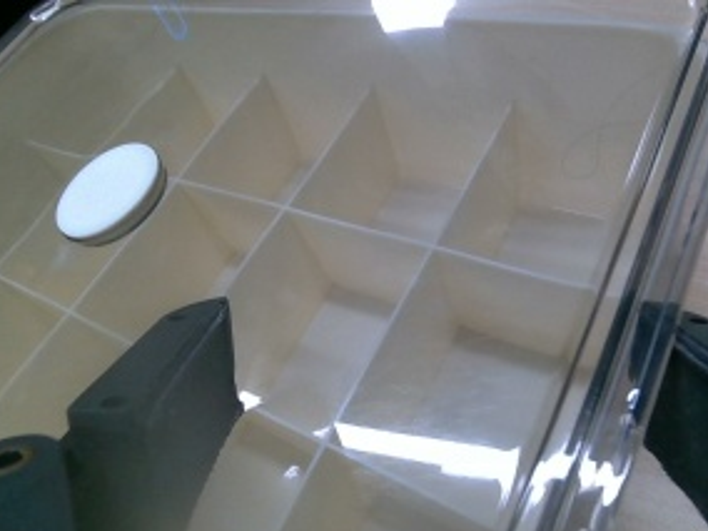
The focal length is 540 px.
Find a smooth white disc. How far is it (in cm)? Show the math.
Position in the image: (108, 190)
Opposite edges: (60, 233), (160, 158)
Size in the image = sqrt((160 - 60)**2 + (233 - 158)**2) = 125 px
Actual size ~ 3.6 cm
Distance from the camera = focal length * actual size / size in the image = 540 * 3.6 / 125 = 15.6 cm
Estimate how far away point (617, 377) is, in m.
0.082
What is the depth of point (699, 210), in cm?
10.5
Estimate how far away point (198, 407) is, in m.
0.081
